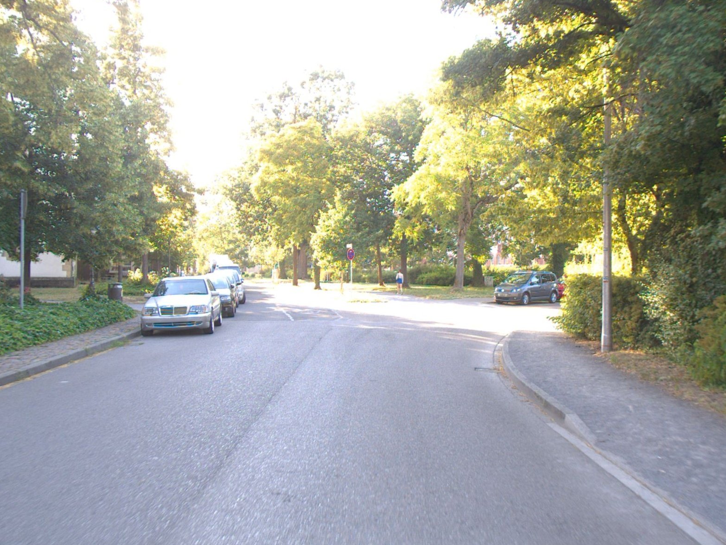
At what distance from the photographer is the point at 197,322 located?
61.2ft

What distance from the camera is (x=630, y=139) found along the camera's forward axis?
960cm

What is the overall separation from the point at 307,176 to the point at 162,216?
101 feet

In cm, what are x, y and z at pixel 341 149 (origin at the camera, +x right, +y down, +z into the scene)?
(-171, -928, 5942)

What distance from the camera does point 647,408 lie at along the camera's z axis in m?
8.23

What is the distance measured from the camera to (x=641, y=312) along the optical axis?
43.1 ft

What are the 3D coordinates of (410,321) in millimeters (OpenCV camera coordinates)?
(1503, 1483, 23618)

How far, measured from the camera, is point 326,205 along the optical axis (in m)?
59.5

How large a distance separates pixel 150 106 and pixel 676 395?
3501cm

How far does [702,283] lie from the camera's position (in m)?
11.2

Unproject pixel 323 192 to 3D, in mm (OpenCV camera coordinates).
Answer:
(-3160, -6049, 59590)

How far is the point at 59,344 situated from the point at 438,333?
9245mm

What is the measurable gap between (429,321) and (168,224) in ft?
72.5

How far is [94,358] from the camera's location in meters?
14.5

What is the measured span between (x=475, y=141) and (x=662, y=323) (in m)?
30.4

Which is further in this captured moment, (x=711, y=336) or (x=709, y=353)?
(x=711, y=336)

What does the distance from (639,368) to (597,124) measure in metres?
4.32

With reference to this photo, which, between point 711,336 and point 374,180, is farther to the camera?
point 374,180

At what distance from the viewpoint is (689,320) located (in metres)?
11.4

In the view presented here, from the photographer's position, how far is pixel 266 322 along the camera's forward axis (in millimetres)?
23283

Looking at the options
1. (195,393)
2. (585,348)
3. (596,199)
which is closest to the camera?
(195,393)

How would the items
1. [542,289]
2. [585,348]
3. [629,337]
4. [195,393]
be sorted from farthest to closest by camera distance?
[542,289]
[585,348]
[629,337]
[195,393]

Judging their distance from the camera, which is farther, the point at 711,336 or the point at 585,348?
the point at 585,348
